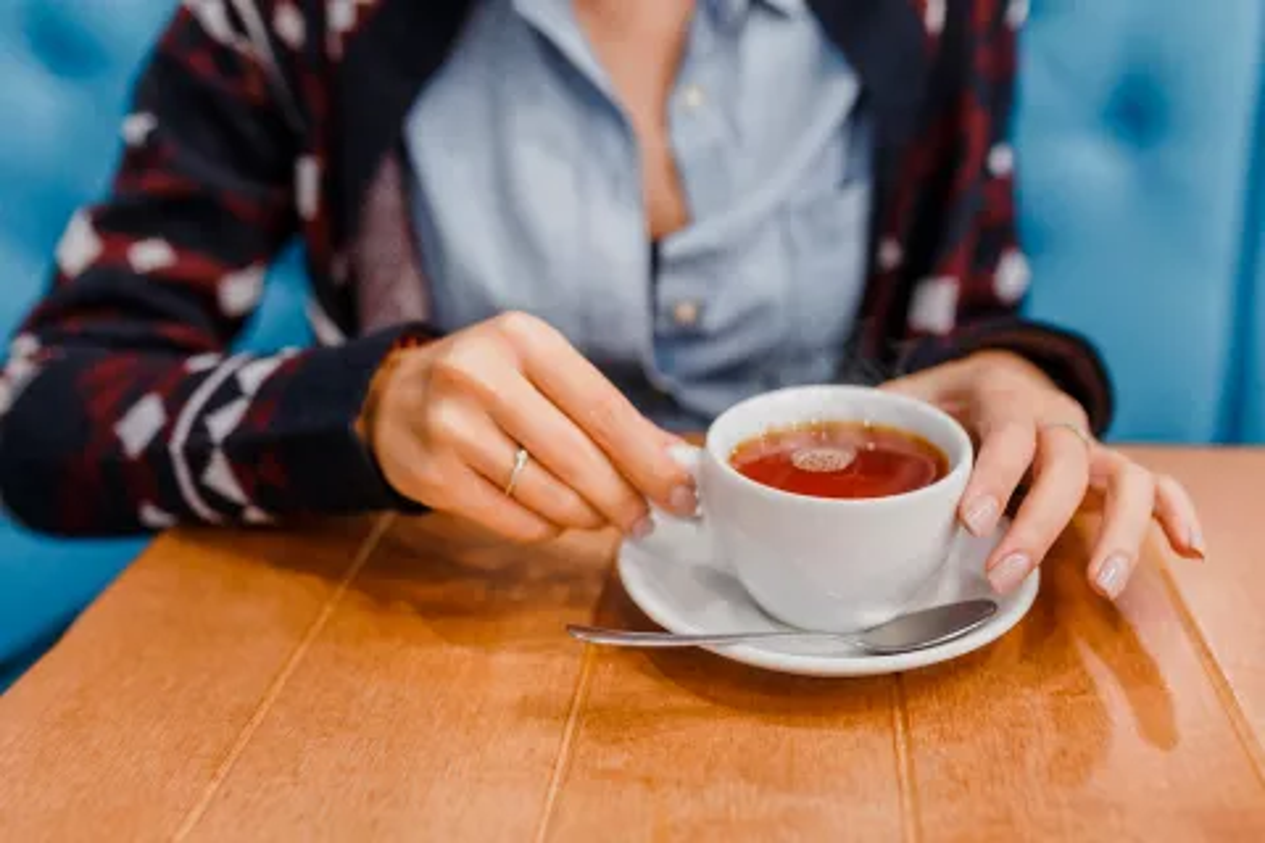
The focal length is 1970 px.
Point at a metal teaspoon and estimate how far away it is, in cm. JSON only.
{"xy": [868, 638], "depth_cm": 65.2}
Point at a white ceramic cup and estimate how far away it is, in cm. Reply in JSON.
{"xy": [828, 530], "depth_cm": 63.1}
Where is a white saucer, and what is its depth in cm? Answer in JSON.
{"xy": [731, 609], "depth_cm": 67.8}
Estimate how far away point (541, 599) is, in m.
0.705
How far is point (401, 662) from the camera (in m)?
0.667
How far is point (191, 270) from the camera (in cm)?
88.8
